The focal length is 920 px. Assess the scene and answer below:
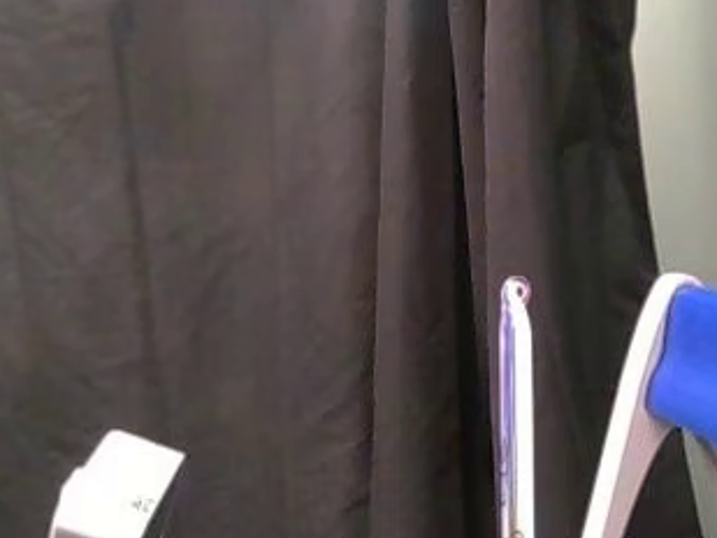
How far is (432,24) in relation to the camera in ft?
3.35

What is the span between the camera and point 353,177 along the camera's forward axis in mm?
1136

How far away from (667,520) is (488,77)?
1.851 ft

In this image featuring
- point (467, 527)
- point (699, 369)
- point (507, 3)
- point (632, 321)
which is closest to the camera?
point (699, 369)

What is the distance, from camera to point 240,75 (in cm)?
120.3

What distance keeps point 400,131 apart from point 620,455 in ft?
2.02

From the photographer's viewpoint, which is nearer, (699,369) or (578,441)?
(699,369)

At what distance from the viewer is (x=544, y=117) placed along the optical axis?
35.59 inches

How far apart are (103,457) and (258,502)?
99.2cm

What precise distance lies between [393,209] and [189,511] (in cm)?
52.3

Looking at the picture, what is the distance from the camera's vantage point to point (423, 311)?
3.375 ft

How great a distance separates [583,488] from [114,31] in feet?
2.73

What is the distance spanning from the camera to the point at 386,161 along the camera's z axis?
41.12 inches

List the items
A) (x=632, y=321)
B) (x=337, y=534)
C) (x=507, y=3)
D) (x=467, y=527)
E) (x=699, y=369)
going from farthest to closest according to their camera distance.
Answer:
(x=337, y=534) → (x=467, y=527) → (x=632, y=321) → (x=507, y=3) → (x=699, y=369)

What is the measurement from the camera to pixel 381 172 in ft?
3.46

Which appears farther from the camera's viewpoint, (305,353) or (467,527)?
(305,353)

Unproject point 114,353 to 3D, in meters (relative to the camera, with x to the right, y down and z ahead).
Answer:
(-0.324, 0.115, 1.271)

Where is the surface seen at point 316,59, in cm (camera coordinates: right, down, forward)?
(-5.0, -26.4, 116.7)

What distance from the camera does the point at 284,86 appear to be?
118.9 centimetres

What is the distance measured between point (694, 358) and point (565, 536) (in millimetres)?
495

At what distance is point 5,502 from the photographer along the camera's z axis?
4.344 feet

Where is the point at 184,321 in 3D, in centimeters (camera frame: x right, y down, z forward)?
(-22.7, 7.0, 124.3)

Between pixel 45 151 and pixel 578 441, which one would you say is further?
pixel 45 151
